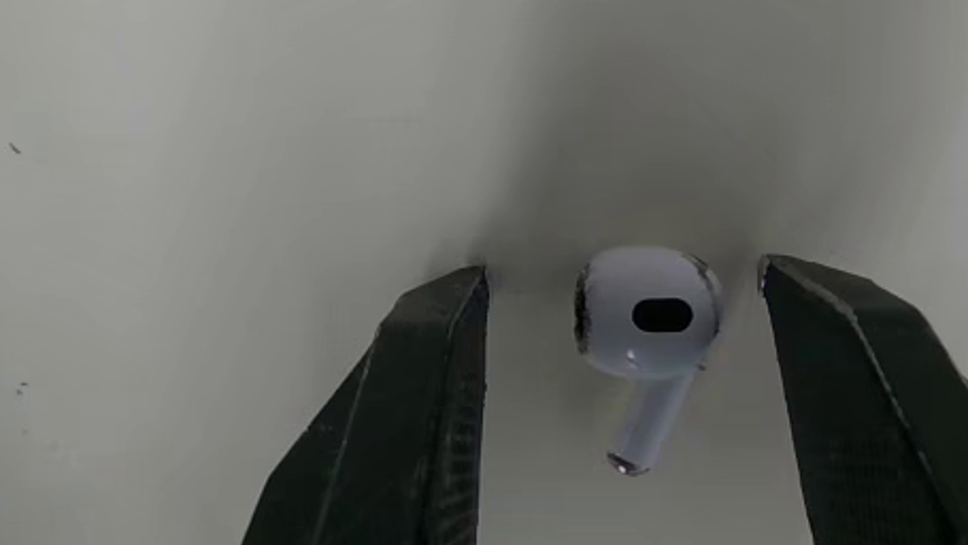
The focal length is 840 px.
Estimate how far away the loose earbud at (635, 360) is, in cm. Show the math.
True size ≈ 1.3 cm
Opposite edges: (588, 360), (705, 360)
Size in the image = 705 − 588 = 117 px
Depth = focal length × true size / size in the image = 840 × 1.3 / 117 = 9.3 cm
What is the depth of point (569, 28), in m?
0.088
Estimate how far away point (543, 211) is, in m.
0.096
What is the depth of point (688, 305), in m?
0.094
